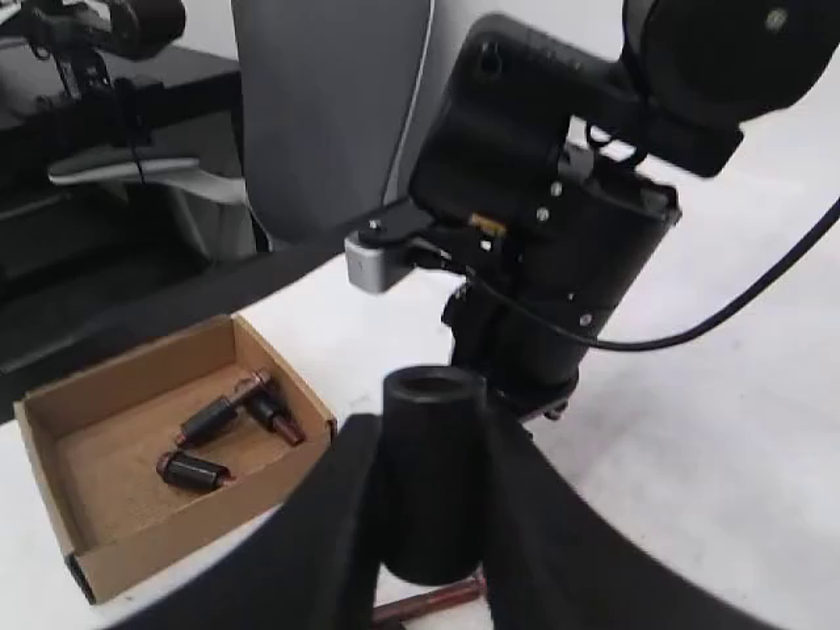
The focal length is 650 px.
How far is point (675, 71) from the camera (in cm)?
22.9
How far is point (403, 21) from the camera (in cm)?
91.4
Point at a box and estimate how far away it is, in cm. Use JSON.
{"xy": [79, 393], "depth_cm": 44.6}
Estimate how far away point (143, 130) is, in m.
1.22
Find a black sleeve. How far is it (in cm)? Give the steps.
Pixel: (425, 486)
Edges: (430, 366), (430, 586)
Apparent span = 586 - 366 = 220 px
Real span: about 3.6 cm
Depth = focal length * real span / apparent span = 650 * 3.6 / 220 = 10.6 cm
